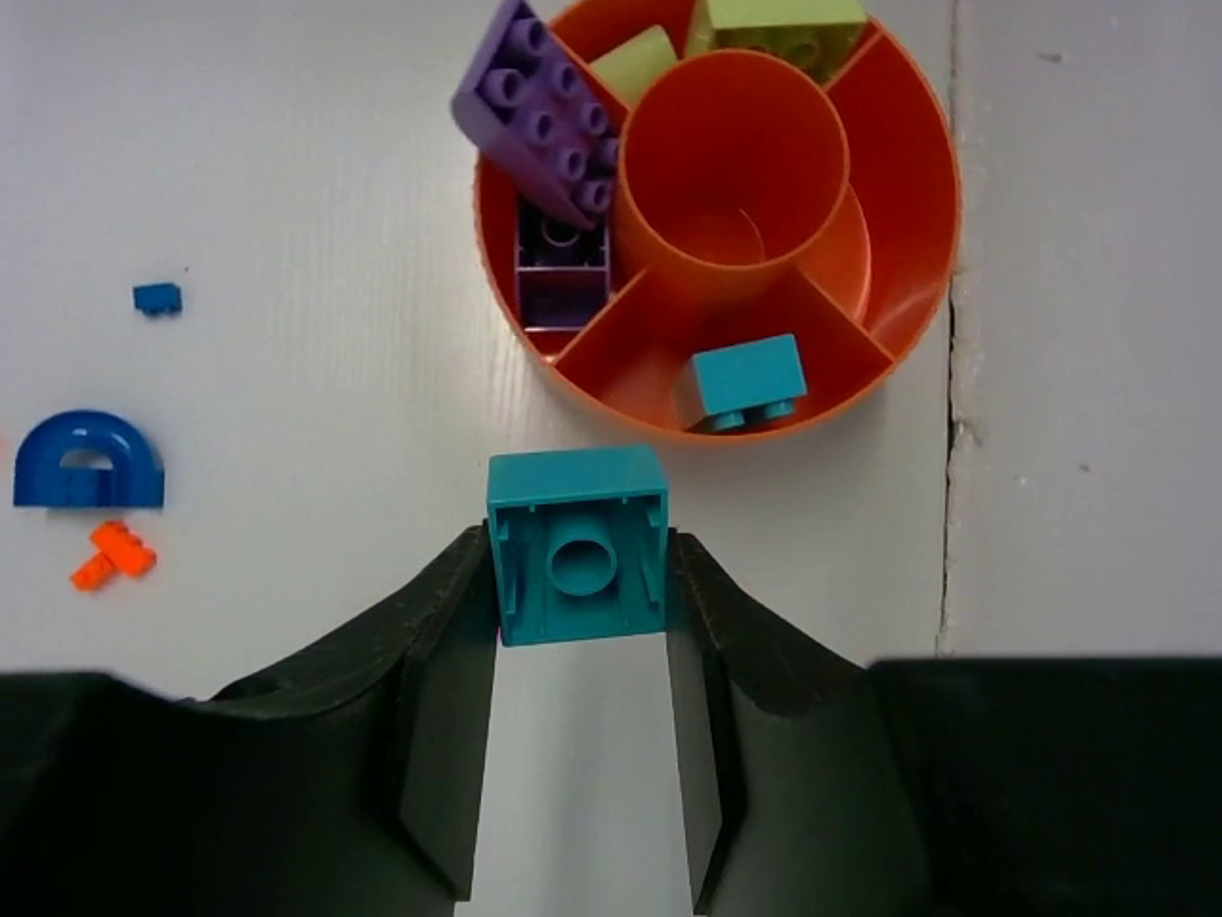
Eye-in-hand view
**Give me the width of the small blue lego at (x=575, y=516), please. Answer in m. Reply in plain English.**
A grasp on the small blue lego at (x=575, y=516) requires a jaw opening of about 0.032 m.

